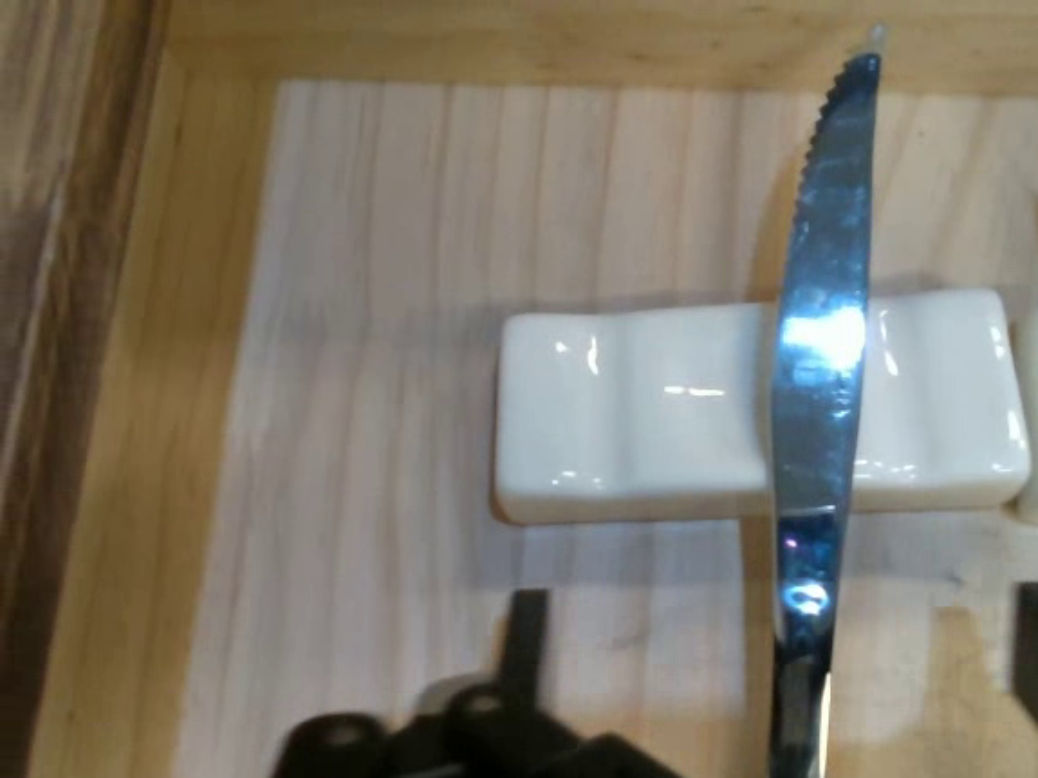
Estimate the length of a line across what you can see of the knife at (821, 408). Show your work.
Real size ~ 1.7 cm
Edge pixels: (769, 404), (857, 412)
Size in the image = sqrt((857 - 769)**2 + (412 - 404)**2) = 88 px
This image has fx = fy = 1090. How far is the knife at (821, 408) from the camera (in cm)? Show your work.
Depth = focal length * real size / size in the image = 1090 * 1.7 / 88 = 21.1 cm
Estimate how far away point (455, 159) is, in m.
0.260
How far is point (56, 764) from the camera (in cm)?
23.0
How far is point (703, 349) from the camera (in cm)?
22.4
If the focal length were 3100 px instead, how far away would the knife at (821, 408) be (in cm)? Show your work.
Depth = focal length * real size / size in the image = 3100 * 1.7 / 88 = 59.9 cm
